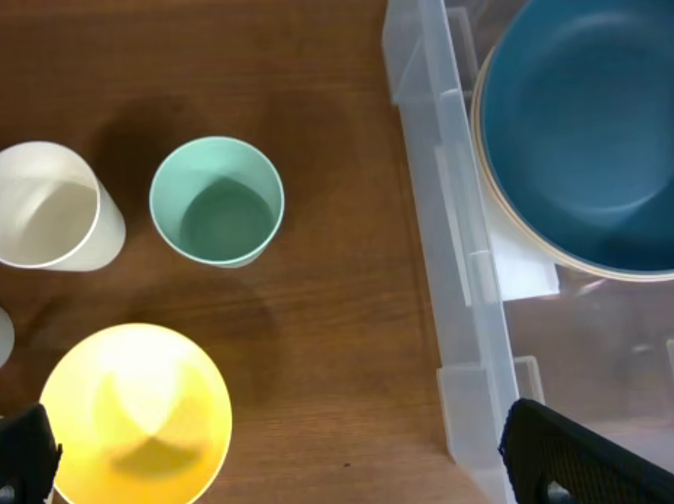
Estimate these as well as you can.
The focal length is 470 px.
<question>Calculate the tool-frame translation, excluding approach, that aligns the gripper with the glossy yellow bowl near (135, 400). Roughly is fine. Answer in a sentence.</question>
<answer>It's 10 cm left and 16 cm down in the gripper's frame.</answer>
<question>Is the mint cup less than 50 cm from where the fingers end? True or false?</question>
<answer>true</answer>
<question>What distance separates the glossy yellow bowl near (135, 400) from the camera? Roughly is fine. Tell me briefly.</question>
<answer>About 33 cm.</answer>
